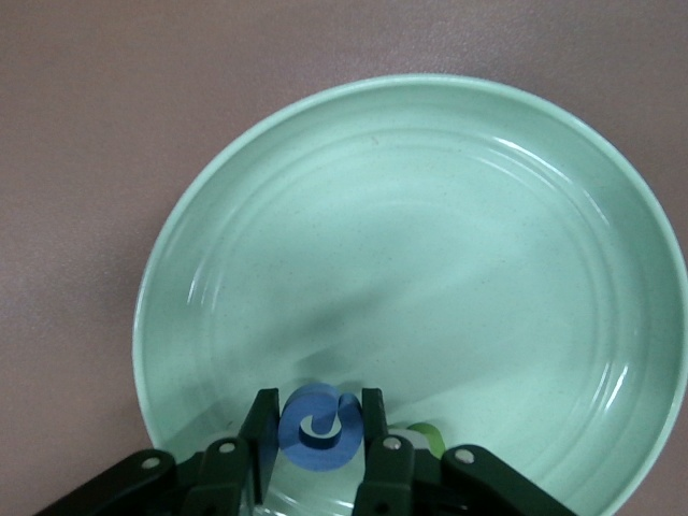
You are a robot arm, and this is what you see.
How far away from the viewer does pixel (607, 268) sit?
about 159 mm
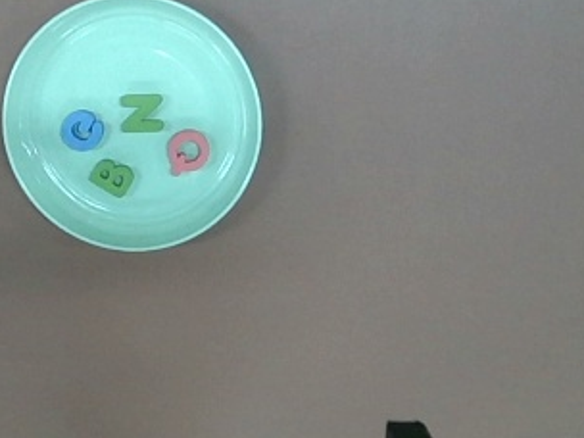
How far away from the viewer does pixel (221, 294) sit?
about 621 mm
